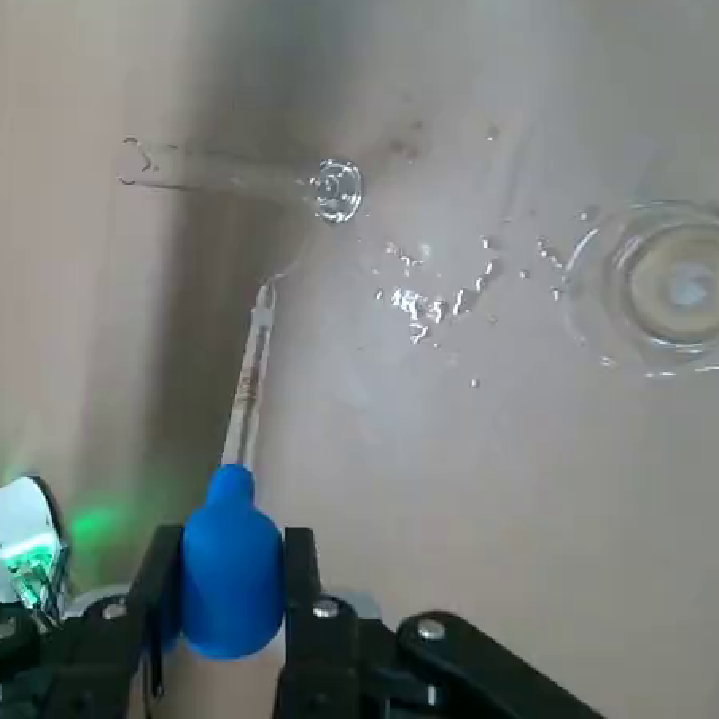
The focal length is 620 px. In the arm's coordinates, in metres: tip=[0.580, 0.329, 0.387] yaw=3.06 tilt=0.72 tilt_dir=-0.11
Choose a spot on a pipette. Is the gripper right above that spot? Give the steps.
Pipette: at (231, 567)
Spot straight below the gripper: (610, 372)
Gap right in the picture ≈ 0.015 m (measured in the arm's xy plane; from this camera angle, the point appears left of the landing spot)
Gap up in the picture ≈ 0.008 m (measured in the arm's xy plane; from this camera angle, the point appears below the landing spot)
Picture right, in the arm's axes = (cos(yaw), sin(yaw)) = (cos(3.06), sin(3.06)) = (-0.997, 0.082)
Picture up, in the arm's axes = (-sin(yaw), cos(yaw)) = (-0.082, -0.997)
Move = gap right × picture right + gap up × picture up = 0.015 × (-0.997, 0.082) + 0.008 × (-0.082, -0.997) = (-0.016, -0.007) m
New position = tip + move = (0.580, 0.329) + (-0.016, -0.007) = (0.564, 0.322) m
Distance to move = √((-0.016)² + (-0.007)²) = 0.017 m
Lined up (within 0.02 m)? 0.017 < 0.02, so yes
